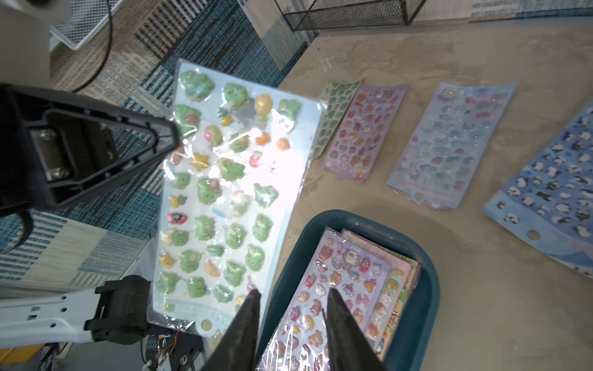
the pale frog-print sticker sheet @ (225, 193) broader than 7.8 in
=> No
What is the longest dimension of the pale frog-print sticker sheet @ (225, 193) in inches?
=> Around 7.5 in
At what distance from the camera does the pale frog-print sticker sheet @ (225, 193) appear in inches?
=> Around 6.0 in
